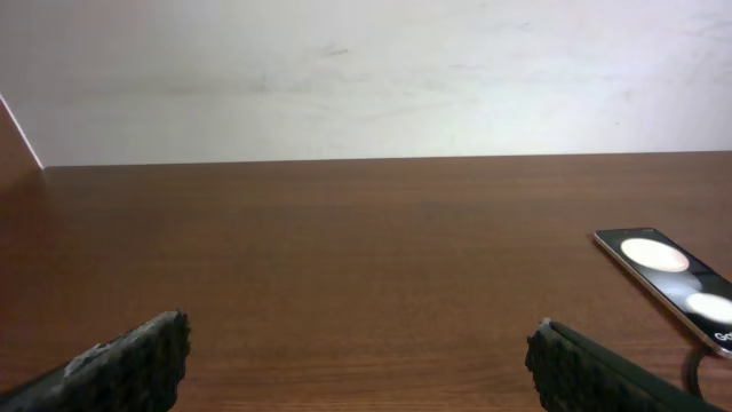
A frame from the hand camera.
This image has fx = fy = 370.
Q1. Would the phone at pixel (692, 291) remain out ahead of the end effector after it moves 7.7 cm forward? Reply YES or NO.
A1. YES

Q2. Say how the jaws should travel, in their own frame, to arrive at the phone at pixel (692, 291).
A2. 28.9 cm to the right; 13.8 cm down; 19.0 cm forward

